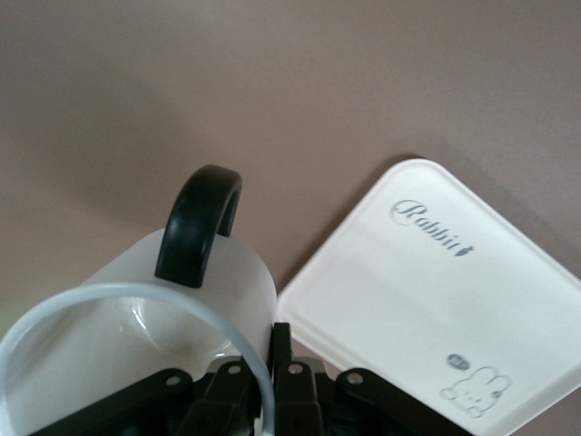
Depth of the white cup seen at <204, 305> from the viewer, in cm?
I'd say 11.1 centimetres.

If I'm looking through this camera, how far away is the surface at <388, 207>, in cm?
About 32.3 centimetres from the camera.

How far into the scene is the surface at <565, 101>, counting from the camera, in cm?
28.8 centimetres.

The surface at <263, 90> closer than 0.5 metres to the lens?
Yes.

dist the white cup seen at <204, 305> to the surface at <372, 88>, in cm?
The distance is about 24.9 centimetres.

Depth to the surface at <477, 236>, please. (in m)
It's roughly 0.326 metres from the lens.

